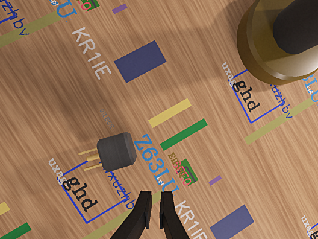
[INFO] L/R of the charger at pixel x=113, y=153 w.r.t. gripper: left
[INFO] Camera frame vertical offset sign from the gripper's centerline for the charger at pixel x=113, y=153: up
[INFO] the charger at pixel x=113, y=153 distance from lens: 122 mm
